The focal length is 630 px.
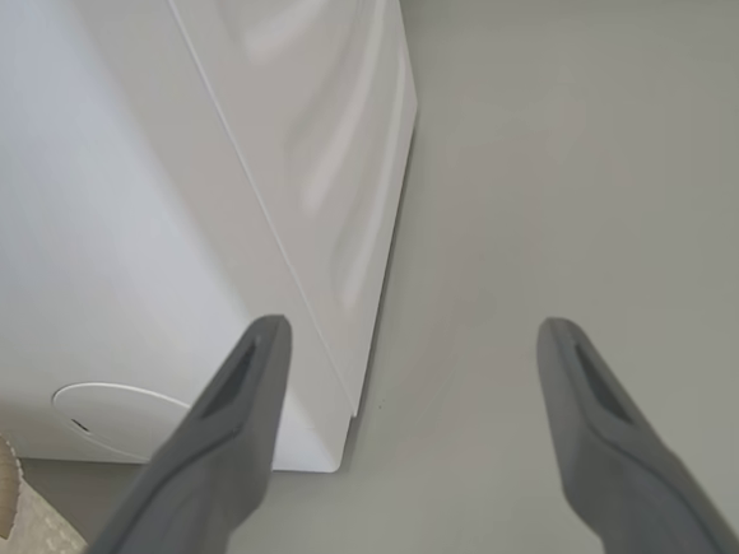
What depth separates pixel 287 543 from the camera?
0.410 m

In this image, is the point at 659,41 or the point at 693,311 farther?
the point at 659,41

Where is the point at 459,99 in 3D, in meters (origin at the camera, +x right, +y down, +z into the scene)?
(0.102, -0.203, 0.717)

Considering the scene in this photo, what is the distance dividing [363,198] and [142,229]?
0.808 ft

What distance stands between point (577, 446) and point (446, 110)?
660 millimetres

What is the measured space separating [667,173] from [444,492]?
0.361 m

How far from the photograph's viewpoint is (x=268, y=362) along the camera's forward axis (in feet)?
0.313

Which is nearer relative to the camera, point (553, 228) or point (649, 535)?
point (649, 535)

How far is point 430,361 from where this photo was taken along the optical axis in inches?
19.00

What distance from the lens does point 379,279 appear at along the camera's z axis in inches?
20.37

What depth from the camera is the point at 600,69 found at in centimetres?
70.3

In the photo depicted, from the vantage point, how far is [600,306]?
0.480m

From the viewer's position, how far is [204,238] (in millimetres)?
256

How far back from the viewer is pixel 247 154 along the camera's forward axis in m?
0.290

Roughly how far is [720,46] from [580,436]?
2.463 ft

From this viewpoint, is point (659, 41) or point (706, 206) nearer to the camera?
point (706, 206)

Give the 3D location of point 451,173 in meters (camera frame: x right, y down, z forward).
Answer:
(0.082, -0.104, 0.629)

